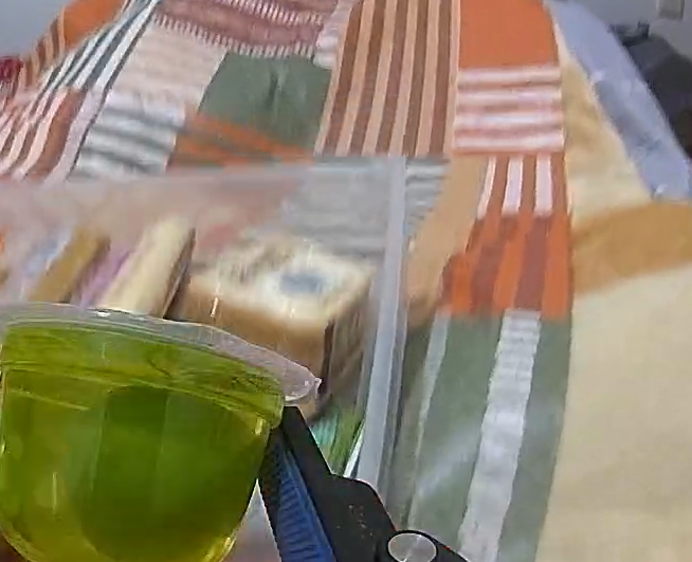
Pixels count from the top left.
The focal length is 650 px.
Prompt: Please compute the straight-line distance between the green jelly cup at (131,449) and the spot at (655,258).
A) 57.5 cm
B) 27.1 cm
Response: B

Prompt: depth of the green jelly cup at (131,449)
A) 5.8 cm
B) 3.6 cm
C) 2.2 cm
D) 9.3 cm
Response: D

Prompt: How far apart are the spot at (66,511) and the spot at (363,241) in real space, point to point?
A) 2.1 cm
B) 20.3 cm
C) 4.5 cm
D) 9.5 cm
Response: B

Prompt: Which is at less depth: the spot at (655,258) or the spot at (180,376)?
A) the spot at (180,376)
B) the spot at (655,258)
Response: A

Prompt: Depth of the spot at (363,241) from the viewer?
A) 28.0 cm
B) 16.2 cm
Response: A

